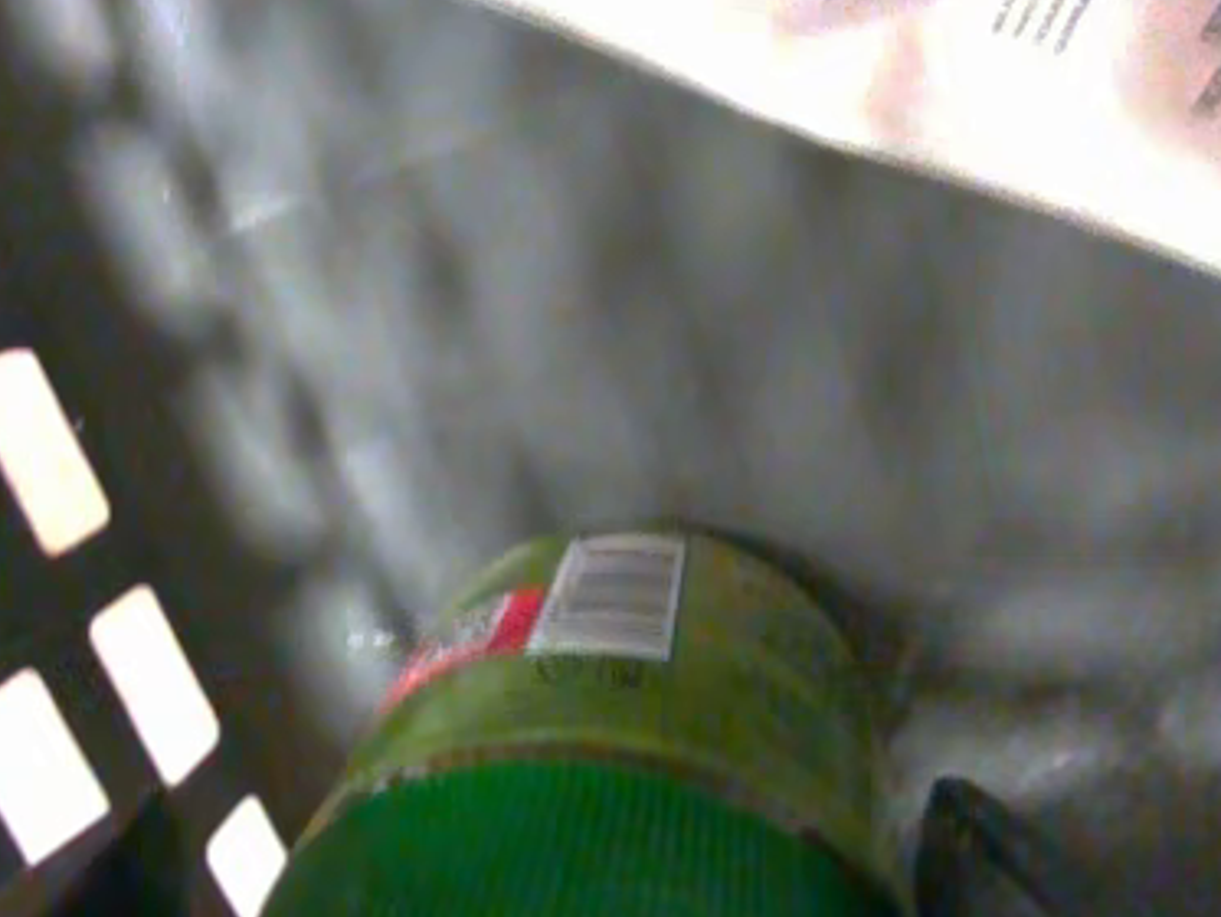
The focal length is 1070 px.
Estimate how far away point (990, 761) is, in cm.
15.3
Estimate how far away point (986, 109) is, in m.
0.11
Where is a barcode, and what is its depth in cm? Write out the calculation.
Location: (610, 610)
Opposite edges: (551, 592), (675, 598)
Size in the image = √((675 − 551)² + (598 − 592)²) = 124 px
Actual size ≈ 1.4 cm
Depth = focal length × actual size ÷ size in the image = 1070 × 1.4 ÷ 124 = 12.1 cm
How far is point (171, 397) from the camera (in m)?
0.15
